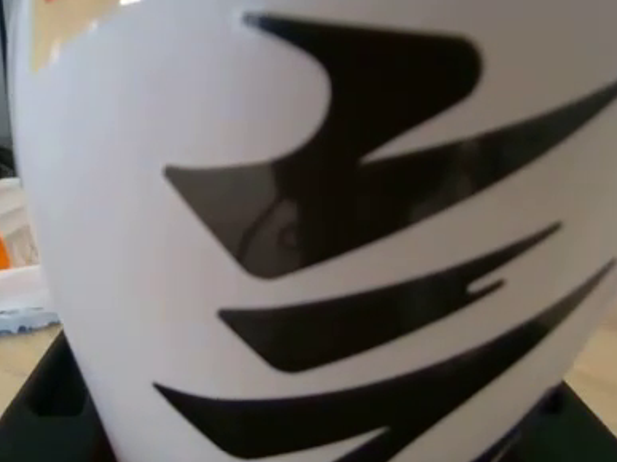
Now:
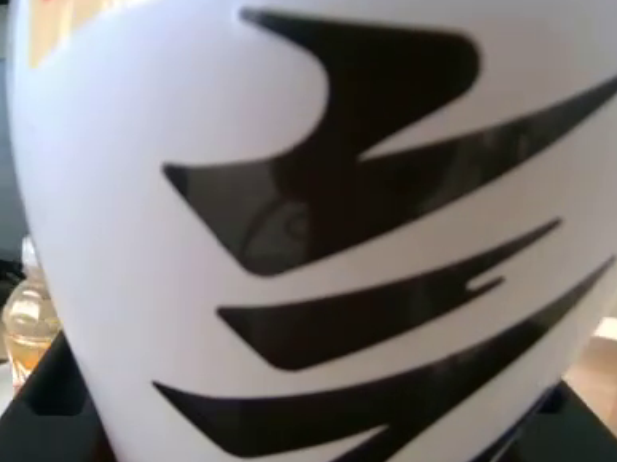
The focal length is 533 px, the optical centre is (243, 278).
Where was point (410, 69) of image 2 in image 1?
on the gripper
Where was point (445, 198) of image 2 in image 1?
on the gripper
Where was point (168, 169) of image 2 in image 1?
moved
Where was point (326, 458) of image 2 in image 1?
moved
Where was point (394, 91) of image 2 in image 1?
on the gripper
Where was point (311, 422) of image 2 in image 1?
on the gripper
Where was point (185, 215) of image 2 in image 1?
moved
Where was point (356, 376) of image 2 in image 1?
moved
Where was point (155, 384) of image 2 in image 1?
on the gripper
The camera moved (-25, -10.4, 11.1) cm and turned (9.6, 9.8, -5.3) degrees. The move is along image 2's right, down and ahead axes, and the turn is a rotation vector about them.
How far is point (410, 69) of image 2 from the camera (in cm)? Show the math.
Same point in image 1: it moves with the camera, so can't triangulate
Depth ≈ 4.2 cm
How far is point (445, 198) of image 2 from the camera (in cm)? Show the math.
Same point in image 1: it moves with the camera, so can't triangulate
Depth ≈ 4.8 cm
